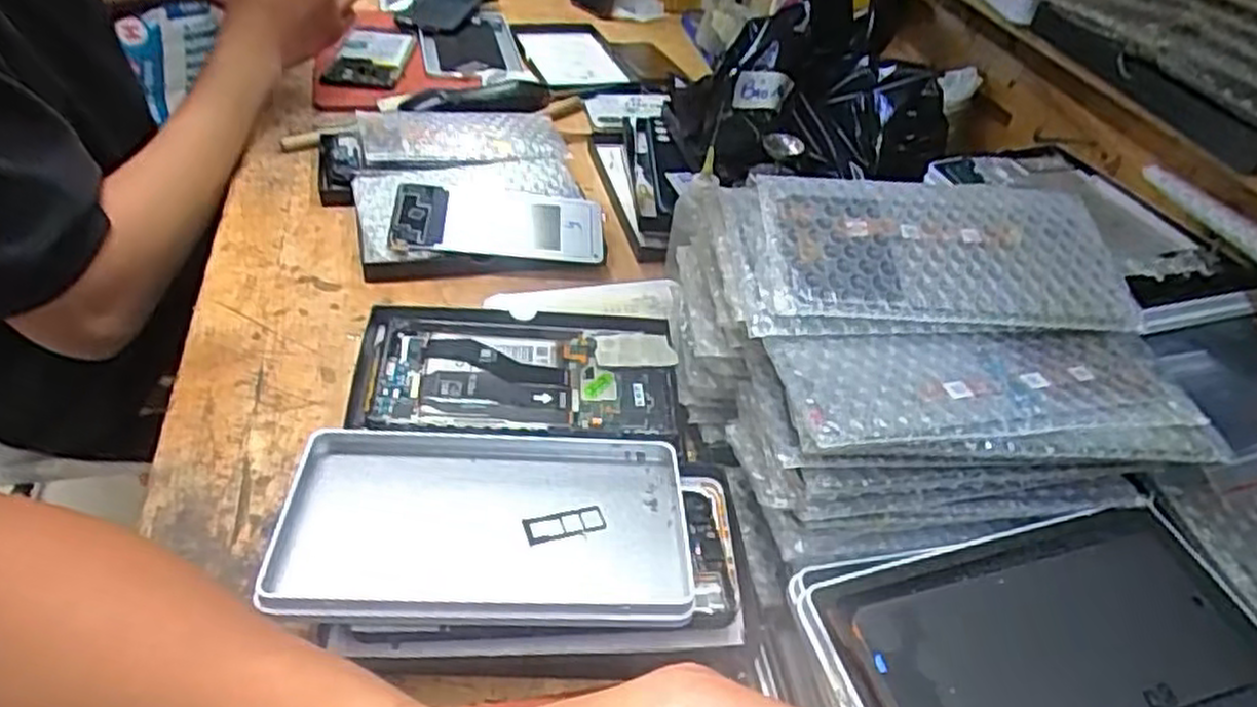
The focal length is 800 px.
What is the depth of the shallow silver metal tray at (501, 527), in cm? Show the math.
Endpoints: (273, 527), (690, 544)
True size ≈ 19.4 cm
Size in the image = √((690 - 273)² + (544 - 527)²) = 417 px
Distance = focal length × true size / size in the image = 800 × 19.4 / 417 = 37.2 cm
